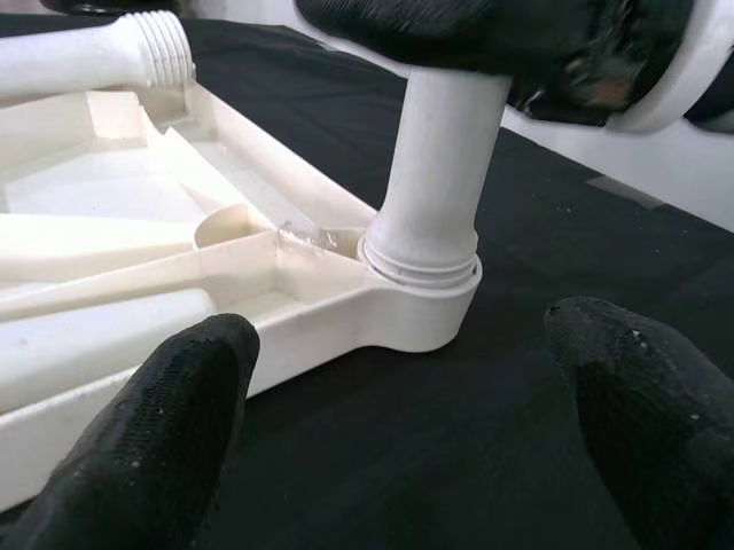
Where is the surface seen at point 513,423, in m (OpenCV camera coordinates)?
(0.054, 0.054, 0.175)

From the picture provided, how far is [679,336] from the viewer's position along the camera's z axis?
0.07m

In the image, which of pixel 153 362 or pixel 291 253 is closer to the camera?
pixel 153 362

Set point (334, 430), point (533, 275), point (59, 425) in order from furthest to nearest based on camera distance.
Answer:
point (533, 275), point (334, 430), point (59, 425)

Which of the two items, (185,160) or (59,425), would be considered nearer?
(59,425)

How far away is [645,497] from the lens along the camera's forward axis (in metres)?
0.07

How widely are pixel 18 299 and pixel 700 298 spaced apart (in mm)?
326

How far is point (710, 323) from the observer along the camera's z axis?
247 millimetres

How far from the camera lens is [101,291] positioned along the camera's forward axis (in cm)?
16.7

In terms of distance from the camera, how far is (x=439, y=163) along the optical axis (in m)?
0.16

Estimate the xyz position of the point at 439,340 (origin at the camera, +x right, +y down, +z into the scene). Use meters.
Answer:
(0.030, 0.026, 0.199)

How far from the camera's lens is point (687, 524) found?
0.199 feet

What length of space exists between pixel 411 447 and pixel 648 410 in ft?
0.35

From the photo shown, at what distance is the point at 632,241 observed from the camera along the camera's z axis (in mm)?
317

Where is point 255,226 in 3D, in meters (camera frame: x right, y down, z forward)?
(-0.053, -0.024, 0.216)

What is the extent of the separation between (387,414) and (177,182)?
200mm

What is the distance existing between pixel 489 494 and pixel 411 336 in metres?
0.07

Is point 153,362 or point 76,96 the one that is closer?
point 153,362

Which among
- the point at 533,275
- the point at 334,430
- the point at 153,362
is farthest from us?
the point at 533,275

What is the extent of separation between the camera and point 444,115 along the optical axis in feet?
0.49

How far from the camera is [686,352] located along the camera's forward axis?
0.07m

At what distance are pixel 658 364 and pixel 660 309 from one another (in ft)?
0.71
